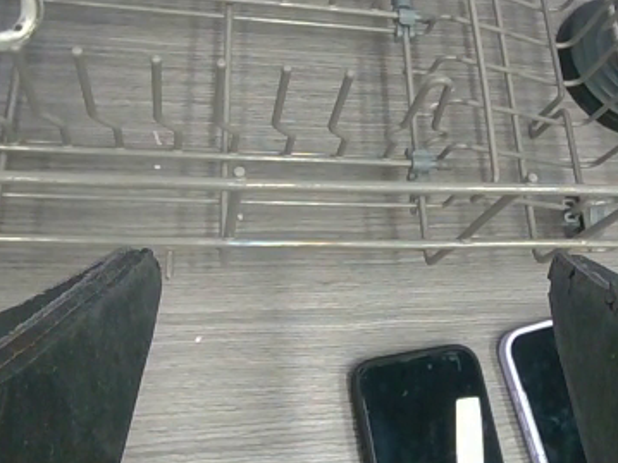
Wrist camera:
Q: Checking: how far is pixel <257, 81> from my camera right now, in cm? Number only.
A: 41.6
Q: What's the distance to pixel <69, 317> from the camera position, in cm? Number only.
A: 10.8
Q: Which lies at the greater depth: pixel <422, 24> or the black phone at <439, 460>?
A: pixel <422, 24>
